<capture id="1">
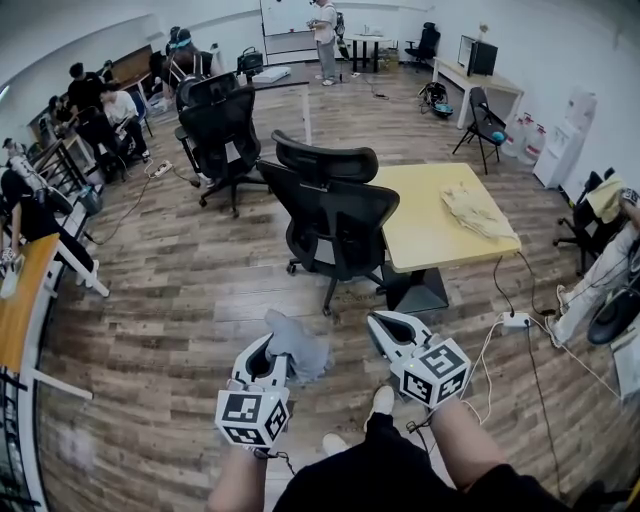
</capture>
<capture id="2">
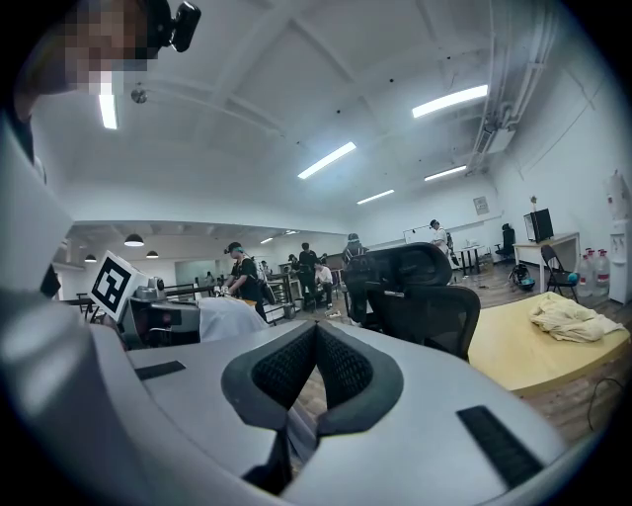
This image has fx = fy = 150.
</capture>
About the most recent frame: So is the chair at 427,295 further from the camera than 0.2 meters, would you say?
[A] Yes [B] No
[A] Yes
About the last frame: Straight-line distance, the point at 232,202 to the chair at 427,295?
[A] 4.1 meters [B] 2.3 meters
[A] 4.1 meters
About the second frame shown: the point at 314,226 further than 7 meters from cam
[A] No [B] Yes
[A] No
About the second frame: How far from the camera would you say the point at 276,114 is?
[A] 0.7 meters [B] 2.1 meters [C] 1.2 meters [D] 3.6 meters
[B] 2.1 meters
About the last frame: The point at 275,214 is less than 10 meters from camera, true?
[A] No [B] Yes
[B] Yes
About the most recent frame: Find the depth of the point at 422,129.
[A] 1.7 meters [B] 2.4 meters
[B] 2.4 meters
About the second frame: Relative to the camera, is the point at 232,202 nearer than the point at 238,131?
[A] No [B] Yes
[A] No
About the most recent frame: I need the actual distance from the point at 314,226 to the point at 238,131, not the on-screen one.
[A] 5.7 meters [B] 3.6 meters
[B] 3.6 meters
